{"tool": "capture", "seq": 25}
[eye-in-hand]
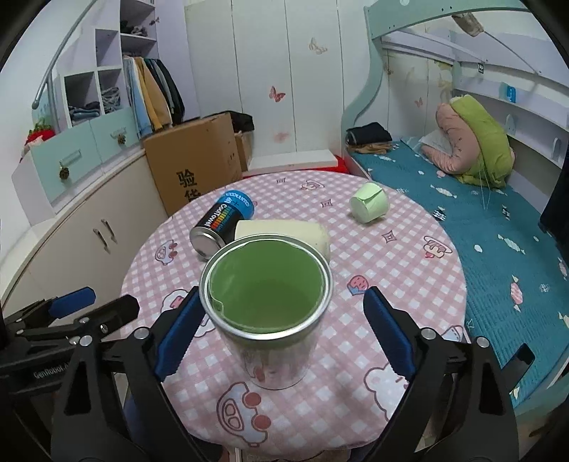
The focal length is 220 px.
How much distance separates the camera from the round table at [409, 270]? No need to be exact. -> 10 inches.
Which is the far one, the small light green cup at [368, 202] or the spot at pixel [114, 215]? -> The spot at pixel [114, 215].
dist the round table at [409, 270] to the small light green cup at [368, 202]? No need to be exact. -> 5 inches.
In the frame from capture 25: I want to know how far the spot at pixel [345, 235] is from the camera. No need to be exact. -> 13 inches.
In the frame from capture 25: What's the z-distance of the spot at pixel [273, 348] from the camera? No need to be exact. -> 4 inches.
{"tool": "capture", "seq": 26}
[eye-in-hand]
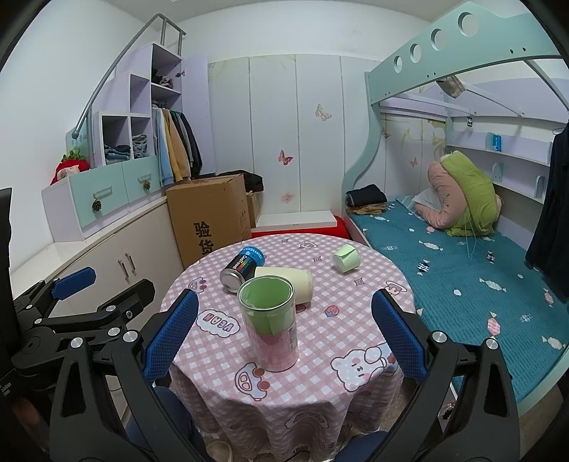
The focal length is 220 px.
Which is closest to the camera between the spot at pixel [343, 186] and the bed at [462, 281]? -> The bed at [462, 281].
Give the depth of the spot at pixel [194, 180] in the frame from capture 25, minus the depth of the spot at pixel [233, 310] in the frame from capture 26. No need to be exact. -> 26 inches.
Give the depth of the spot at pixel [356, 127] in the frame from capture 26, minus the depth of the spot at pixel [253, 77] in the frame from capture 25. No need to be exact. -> 14 inches.
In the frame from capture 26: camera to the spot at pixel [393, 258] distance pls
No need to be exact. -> 41 inches.
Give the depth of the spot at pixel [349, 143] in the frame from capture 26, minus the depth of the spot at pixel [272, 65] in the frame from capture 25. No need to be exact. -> 18 inches.
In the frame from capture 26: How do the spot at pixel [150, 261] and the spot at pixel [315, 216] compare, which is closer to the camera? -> The spot at pixel [150, 261].
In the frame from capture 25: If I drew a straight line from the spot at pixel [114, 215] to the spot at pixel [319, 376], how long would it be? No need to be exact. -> 40 inches.
